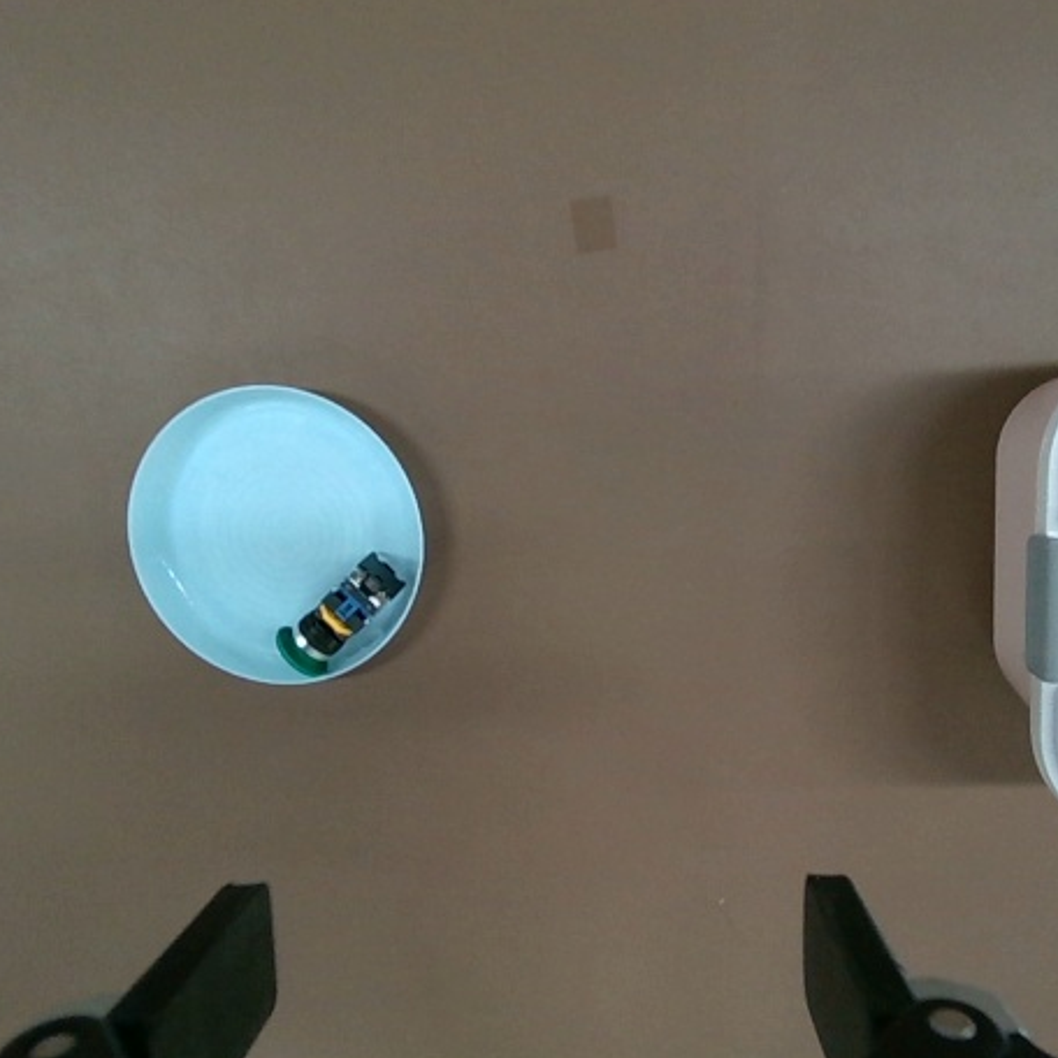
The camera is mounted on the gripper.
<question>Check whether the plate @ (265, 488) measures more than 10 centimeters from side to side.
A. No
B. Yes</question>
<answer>B.</answer>
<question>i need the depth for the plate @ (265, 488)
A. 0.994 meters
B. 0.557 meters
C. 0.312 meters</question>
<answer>B.</answer>
